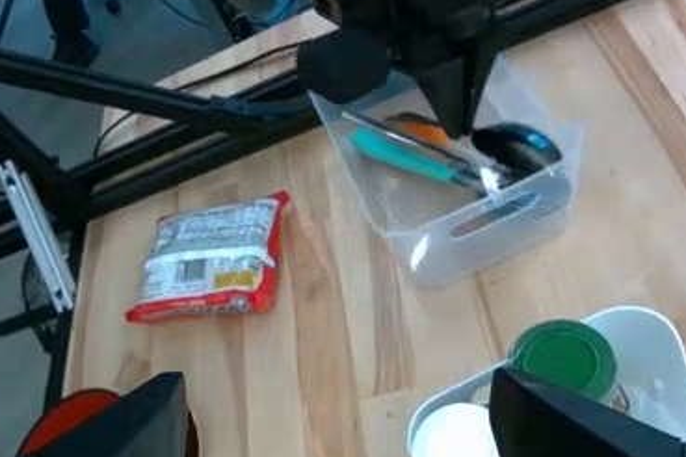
Hooking the white-lidded jar seen at [463, 452] and towing it rightward across the picture would take it which way, away from the centre or toward the centre? -> Away from the centre
Suppose a toy car drives from the green-lidded jar seen at [562, 363] straight to the photo's right side. Does it have to cross the middle of the photo? -> No
If you read the photo like a line of Hebrew text, does the white-lidded jar seen at [463, 452] come after or before the middle? -> Before
Coming at the green-lidded jar seen at [562, 363] from the side nearest the gripper: is that from the left or right in the image? -> Left
